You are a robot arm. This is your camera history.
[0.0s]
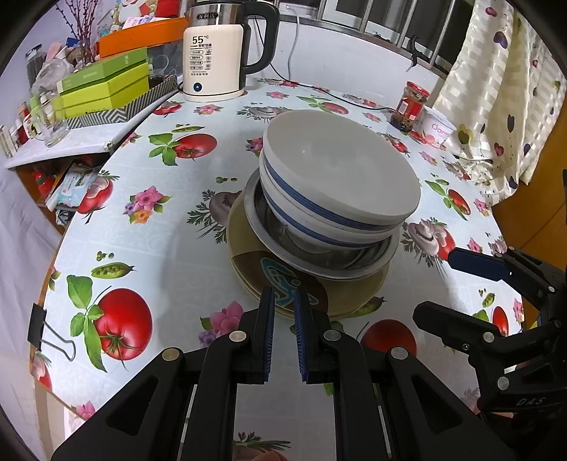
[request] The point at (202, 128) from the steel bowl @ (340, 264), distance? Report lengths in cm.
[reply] roughly 30.9 cm
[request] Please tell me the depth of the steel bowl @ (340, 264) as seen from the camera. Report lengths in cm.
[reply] roughly 14.6 cm
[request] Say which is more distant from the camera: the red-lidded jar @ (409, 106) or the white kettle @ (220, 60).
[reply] the red-lidded jar
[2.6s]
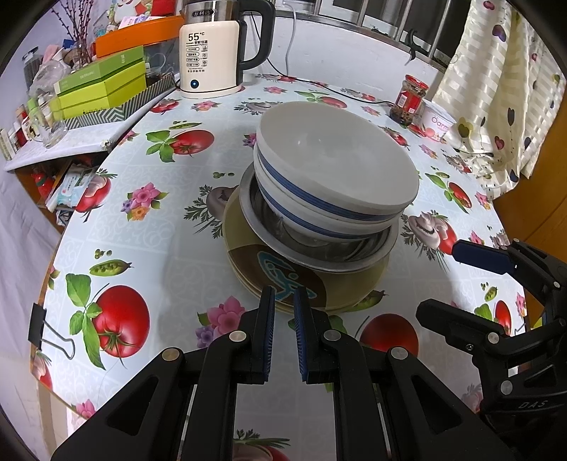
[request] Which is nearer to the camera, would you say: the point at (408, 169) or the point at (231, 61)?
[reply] the point at (408, 169)
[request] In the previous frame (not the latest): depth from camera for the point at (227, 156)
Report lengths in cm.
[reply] roughly 27.5 cm
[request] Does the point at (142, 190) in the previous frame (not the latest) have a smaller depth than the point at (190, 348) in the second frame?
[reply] no
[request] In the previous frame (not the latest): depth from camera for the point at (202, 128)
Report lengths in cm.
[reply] roughly 31.0 cm
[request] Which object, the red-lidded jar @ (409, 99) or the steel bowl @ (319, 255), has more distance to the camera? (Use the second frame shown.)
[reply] the red-lidded jar
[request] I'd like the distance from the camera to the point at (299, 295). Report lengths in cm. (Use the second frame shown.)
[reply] roughly 10.8 cm
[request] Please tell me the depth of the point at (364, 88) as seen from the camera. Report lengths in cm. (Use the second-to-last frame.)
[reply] roughly 58.8 cm
